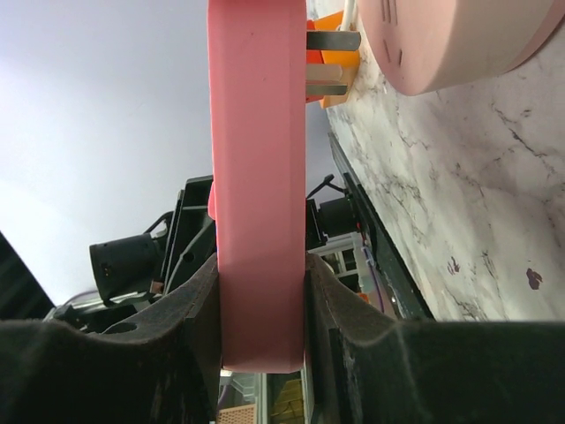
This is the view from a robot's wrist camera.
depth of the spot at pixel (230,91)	10.4 cm
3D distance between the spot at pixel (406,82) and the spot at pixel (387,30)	2.2 cm
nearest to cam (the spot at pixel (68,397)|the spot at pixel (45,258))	The spot at pixel (68,397)
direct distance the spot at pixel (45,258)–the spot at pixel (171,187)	45.6 cm
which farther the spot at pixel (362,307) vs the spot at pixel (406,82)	The spot at pixel (406,82)
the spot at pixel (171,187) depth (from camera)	87.3 cm
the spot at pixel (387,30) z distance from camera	12.0 cm
